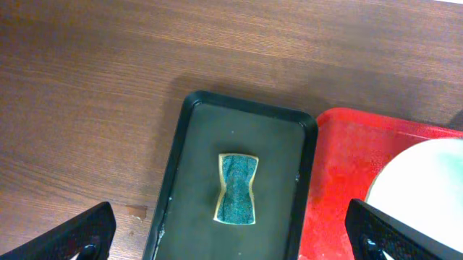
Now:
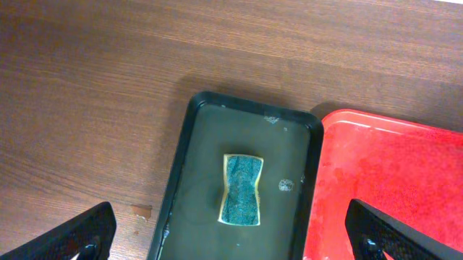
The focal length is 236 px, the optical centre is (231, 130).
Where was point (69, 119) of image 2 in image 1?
[62, 120]
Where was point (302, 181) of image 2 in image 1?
[296, 180]
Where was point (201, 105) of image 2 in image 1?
[196, 104]
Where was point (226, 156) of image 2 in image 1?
[221, 155]
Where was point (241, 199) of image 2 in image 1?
[237, 198]
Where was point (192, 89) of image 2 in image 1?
[186, 89]
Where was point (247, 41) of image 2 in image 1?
[241, 40]
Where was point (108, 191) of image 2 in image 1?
[103, 191]
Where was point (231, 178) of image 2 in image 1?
[227, 178]
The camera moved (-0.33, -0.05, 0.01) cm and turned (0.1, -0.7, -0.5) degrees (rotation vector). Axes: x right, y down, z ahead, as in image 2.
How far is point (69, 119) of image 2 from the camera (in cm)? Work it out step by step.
In image 1: (62, 120)
Lens distortion: small
Without the rotation = (62, 120) rotated by (-0.1, 0.7, 0.5) degrees = (66, 119)
Disparity in x = 66 - 69 = -3 px, too small to triangulate
Depth by eye: about 36.6 cm
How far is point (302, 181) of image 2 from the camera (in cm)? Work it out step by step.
In image 1: (296, 180)
Lens distortion: small
Without the rotation = (296, 180) rotated by (-0.1, 0.7, 0.5) degrees = (299, 181)
Disparity in x = 299 - 302 = -3 px, too small to triangulate
Depth by eye: about 33.7 cm
